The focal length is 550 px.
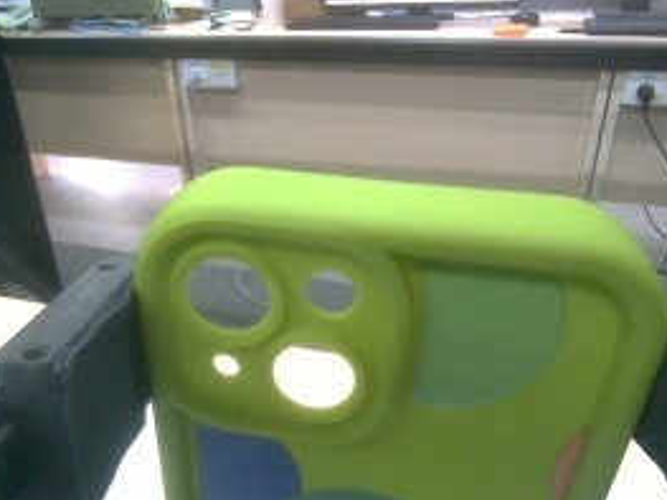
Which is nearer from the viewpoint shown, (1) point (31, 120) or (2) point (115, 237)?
(1) point (31, 120)

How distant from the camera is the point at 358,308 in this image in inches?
3.14

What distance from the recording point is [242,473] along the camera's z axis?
9.4 cm

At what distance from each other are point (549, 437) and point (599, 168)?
1.523 meters

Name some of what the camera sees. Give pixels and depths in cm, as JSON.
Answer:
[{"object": "green phone case", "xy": [394, 369], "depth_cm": 8.2}]

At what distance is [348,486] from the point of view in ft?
0.303

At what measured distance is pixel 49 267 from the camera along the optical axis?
1.455m

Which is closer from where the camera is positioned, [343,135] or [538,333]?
[538,333]

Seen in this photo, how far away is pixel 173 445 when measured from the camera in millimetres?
93

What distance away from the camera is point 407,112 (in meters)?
1.518

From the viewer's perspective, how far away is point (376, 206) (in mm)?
78

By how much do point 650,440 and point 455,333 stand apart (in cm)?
3.6

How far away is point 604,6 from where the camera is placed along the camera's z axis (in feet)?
5.191

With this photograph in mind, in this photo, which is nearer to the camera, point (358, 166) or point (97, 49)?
point (97, 49)

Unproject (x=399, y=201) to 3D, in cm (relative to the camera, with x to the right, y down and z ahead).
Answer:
(0.9, -0.7, 8.0)

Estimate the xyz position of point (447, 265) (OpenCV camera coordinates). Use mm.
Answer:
(16, 2, 78)

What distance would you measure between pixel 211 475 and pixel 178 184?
2508mm

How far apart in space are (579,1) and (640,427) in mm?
1803
